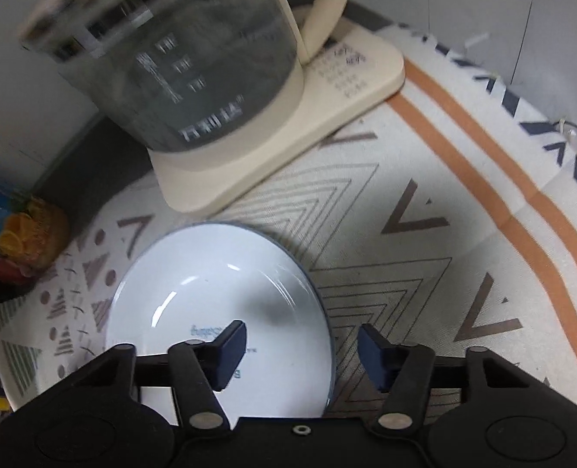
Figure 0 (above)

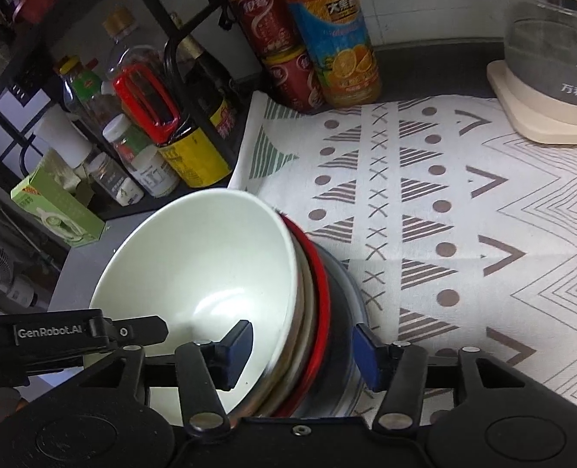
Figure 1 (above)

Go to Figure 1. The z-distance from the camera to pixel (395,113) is 35.2 centimetres.
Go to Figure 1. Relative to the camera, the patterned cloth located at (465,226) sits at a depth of 24.6 centimetres.
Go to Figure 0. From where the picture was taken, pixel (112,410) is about 5.2 centimetres away.
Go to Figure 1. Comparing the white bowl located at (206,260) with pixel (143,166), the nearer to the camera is the white bowl located at (206,260).
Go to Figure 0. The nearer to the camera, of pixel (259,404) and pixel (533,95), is pixel (259,404).
